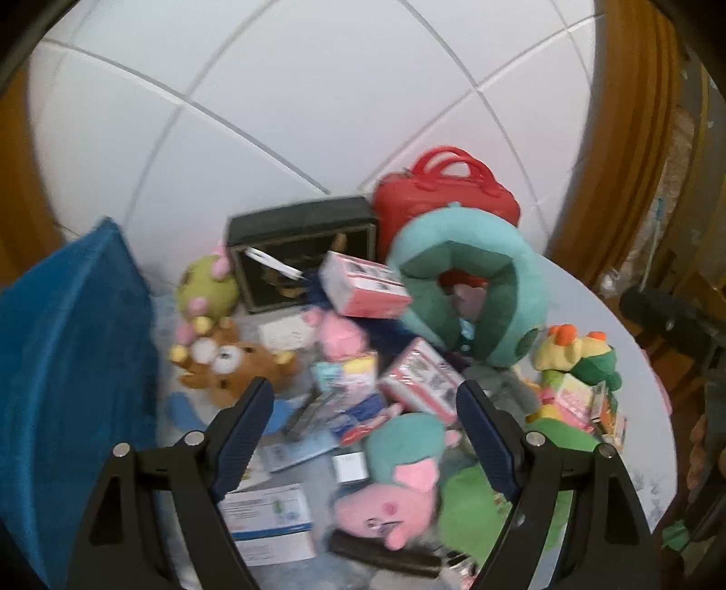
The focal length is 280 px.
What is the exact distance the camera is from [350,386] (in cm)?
35.5

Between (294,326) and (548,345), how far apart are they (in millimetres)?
471

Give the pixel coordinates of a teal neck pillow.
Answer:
(471,282)

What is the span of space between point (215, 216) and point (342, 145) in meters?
0.307

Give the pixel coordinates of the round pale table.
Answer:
[636, 454]

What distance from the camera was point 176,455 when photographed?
6.1cm

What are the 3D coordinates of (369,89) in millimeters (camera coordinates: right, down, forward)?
(14, -412, 416)

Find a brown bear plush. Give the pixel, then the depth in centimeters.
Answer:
(237, 363), 34.9 centimeters

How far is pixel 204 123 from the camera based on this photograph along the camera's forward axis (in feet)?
1.241

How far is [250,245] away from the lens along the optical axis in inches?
17.24

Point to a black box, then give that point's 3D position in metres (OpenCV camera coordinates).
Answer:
(299, 253), at (-0.111, -0.091, 0.478)

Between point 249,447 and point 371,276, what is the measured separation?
324 mm

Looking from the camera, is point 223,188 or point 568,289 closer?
point 223,188

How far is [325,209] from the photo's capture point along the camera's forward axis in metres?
0.498

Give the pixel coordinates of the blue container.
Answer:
(68, 363)

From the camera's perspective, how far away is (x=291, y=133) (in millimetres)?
448

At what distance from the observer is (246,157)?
45.5cm

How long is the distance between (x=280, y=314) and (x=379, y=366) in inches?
9.61

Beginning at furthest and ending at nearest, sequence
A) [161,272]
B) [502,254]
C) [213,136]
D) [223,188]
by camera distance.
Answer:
[161,272], [223,188], [213,136], [502,254]

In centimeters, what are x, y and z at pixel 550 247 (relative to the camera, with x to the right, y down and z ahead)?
(67.0, -20.9, 81.7)

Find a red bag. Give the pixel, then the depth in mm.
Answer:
[448, 197], 447 mm

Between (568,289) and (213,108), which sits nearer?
(213,108)

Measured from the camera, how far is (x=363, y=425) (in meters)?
0.336
